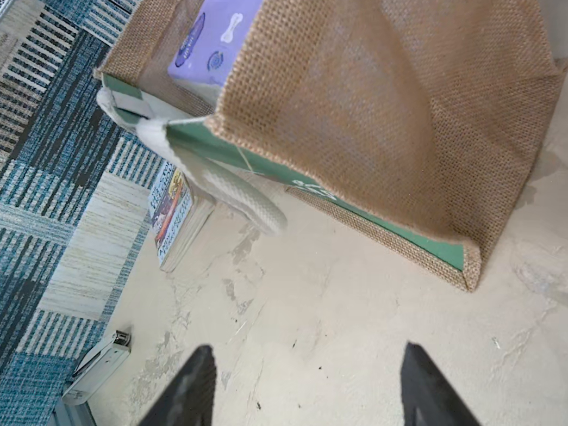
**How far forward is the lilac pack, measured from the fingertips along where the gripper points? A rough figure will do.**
21 cm

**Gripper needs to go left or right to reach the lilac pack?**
left

